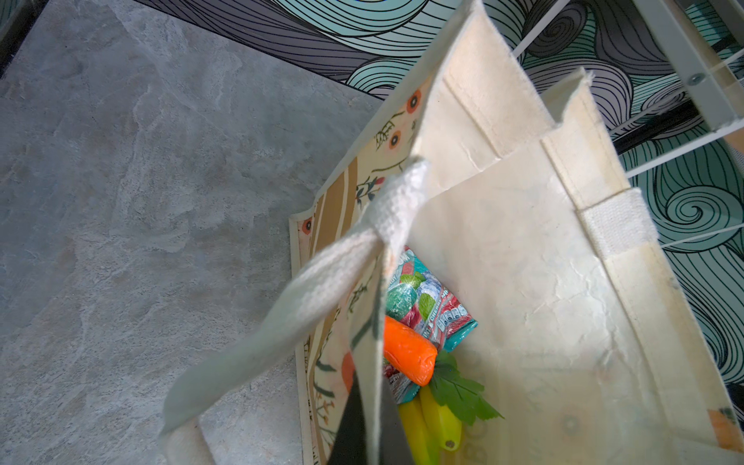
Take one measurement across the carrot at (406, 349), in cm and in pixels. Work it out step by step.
Actual size: about 3.6 cm
Endpoints: (394, 367), (417, 334)
Size in the image = sqrt((417 - 394)^2 + (367 - 334)^2) = 40 px
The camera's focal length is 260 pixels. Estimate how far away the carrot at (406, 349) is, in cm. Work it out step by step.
Depth = focal length * actual size / size in the image = 260 * 3.6 / 40 = 23.4 cm
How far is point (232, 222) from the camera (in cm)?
33.8
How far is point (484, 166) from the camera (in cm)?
19.1
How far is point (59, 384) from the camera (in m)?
0.23
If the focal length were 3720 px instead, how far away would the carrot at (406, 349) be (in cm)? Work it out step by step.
Depth = focal length * actual size / size in the image = 3720 * 3.6 / 40 = 334.8 cm
